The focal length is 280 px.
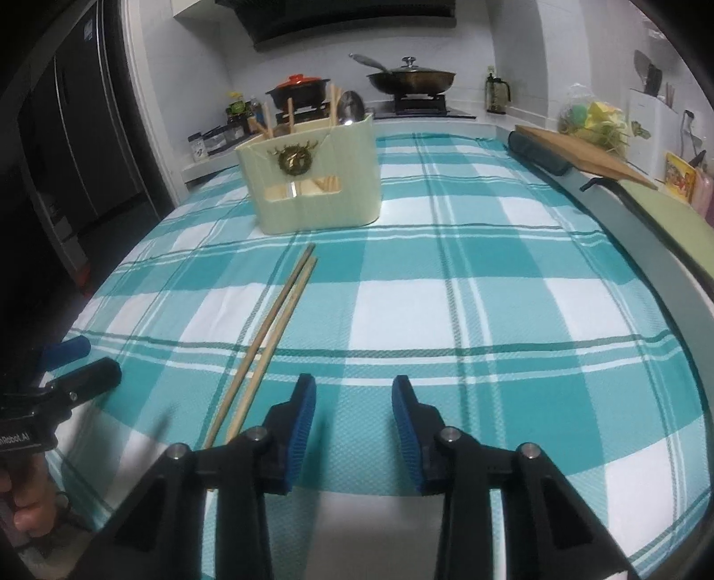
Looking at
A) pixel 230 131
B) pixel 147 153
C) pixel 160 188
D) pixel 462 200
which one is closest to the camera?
pixel 462 200

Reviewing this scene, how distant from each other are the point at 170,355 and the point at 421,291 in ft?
0.789

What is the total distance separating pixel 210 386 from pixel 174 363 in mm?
58

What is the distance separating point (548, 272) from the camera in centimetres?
21.6

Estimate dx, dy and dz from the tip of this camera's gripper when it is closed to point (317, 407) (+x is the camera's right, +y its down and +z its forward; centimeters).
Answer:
(-2.4, 2.6, 3.8)

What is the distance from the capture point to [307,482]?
13.1 cm

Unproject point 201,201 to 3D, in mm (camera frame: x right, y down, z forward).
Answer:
(-367, -261, 557)

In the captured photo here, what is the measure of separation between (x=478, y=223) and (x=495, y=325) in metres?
0.157

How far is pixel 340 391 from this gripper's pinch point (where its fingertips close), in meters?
0.048

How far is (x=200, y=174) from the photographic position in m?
0.754

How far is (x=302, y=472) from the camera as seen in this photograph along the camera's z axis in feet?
0.448

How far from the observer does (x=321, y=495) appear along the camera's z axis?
125 mm

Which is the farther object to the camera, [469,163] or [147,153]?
[147,153]

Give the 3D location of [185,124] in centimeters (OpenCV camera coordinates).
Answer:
(-62.7, -69.4, 71.2)

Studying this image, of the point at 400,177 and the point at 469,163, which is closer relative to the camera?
the point at 400,177

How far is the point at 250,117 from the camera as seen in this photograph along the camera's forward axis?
98.6 cm

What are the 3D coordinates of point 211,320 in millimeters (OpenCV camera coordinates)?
(-137, 11, 242)

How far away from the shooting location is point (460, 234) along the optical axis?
279mm

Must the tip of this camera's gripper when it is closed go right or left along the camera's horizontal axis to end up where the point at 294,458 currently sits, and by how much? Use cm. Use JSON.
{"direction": "left", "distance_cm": 1.8}

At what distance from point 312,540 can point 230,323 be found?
0.627 feet

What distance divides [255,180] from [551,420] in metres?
0.364

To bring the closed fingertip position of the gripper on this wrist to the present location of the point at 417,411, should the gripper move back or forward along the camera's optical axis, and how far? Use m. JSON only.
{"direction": "back", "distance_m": 0.038}

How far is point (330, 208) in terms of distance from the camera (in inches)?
11.97

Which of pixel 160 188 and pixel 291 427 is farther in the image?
pixel 160 188

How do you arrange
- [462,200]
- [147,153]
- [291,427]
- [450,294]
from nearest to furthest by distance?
[291,427] < [450,294] < [462,200] < [147,153]

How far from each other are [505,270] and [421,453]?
0.215 metres

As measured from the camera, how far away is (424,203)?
0.340 metres
